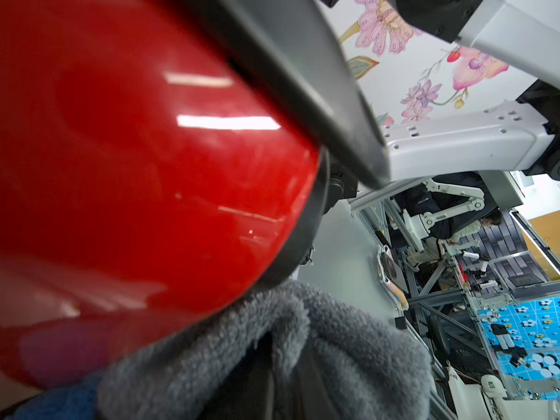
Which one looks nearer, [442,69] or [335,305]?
[335,305]

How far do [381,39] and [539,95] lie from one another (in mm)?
316

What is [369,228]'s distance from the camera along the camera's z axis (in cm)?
75.6

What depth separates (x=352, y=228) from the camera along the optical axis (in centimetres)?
63.3

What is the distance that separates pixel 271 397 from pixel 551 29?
0.955 feet

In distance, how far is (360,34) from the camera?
0.475m

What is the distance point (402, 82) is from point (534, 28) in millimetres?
371

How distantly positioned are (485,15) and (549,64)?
0.090 meters

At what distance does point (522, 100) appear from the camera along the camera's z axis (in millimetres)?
252

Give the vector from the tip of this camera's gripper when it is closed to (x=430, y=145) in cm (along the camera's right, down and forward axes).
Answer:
(16.2, -11.4, 15.5)

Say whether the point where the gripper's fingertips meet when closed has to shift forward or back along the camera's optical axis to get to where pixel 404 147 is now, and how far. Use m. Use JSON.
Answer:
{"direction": "forward", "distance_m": 0.160}

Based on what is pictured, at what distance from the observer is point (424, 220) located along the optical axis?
112.8cm

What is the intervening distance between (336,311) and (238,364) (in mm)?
39

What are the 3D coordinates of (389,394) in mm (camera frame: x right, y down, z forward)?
(36, 57, 78)

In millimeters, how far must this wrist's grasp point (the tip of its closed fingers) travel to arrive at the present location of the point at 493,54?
259

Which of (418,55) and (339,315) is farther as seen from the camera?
(418,55)

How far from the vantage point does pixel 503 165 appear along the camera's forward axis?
0.266 meters

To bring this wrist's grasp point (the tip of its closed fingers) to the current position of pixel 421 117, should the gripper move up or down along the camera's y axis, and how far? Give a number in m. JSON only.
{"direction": "up", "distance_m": 0.251}

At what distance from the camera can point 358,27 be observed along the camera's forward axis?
0.469m

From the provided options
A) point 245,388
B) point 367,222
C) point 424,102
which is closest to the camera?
point 245,388

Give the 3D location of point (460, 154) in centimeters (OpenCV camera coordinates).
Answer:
(20.2, -5.8, 25.7)

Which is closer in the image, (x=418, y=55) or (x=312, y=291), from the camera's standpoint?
(x=312, y=291)

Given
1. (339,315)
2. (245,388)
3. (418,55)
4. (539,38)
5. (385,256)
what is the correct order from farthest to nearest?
(385,256) > (418,55) > (539,38) > (339,315) > (245,388)

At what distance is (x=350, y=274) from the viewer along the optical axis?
0.507m

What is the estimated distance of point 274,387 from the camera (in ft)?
0.224

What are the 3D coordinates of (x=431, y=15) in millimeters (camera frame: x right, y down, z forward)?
(105, -125, 157)

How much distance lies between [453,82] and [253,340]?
24.72 inches
